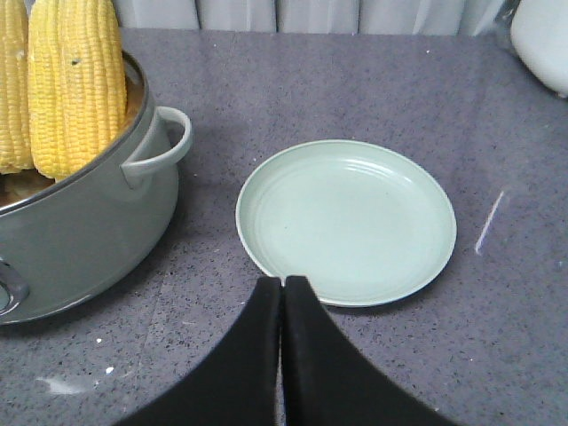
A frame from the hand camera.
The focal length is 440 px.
The corn, when compared with the light green plate at (348, 215) in the photo, sits on the left.
The vertical direction in the picture that takes the light green plate at (348, 215) to the corn is up.
